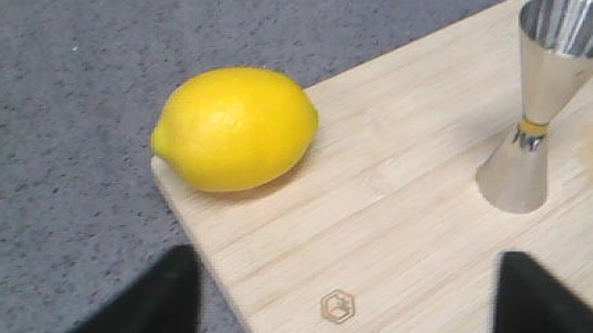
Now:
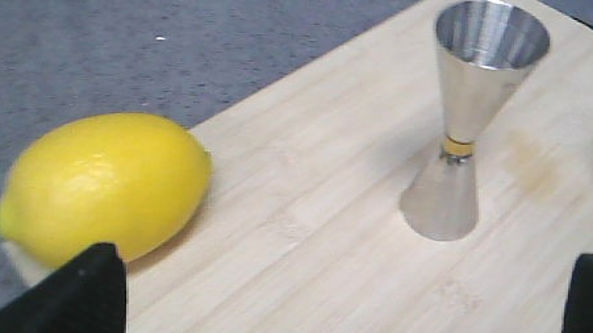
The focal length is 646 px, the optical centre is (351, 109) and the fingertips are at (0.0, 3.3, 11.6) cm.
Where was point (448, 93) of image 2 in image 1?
[527, 77]
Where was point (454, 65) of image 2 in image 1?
[534, 51]
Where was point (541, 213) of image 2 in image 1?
out of view
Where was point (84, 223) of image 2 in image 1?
[220, 150]
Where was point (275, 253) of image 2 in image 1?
[364, 201]
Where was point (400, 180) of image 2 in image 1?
[478, 156]
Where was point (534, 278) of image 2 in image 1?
[590, 256]
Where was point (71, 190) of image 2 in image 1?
[213, 122]
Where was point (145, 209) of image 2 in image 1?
[265, 147]
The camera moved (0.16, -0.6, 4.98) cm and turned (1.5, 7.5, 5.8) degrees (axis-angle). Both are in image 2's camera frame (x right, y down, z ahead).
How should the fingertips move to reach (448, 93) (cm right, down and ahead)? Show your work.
Match in image 1: (527, 77)
Lens distortion: small, but there's too little parallax to triangulate reliably
Depth by eye ~ 26.2 cm
Right of the camera = (x - centre x) * depth / focal length = (448 - 351) * 26.2 / 646 = 3.9 cm
Down from the camera = (y - centre y) * depth / focal length = (93 - 109) * 26.2 / 646 = -0.6 cm
From the fingertips = (right, down, depth) - fingertips = (3.9, -0.6, 26.2) - (0.0, 3.3, 11.6) = (3.9, -3.9, 14.6) cm
Between the fingers? no
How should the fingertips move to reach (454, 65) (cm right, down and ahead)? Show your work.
Match in image 1: (534, 51)
Lens distortion: small, but there's too little parallax to triangulate reliably
Depth by eye ~ 24.7 cm
Right of the camera = (x - centre x) * depth / focal length = (454 - 351) * 24.7 / 646 = 3.9 cm
Down from the camera = (y - centre y) * depth / focal length = (65 - 109) * 24.7 / 646 = -1.7 cm
From the fingertips = (right, down, depth) - fingertips = (3.9, -1.7, 24.7) - (0.0, 3.3, 11.6) = (3.9, -5.0, 13.1) cm
Between the fingers? no
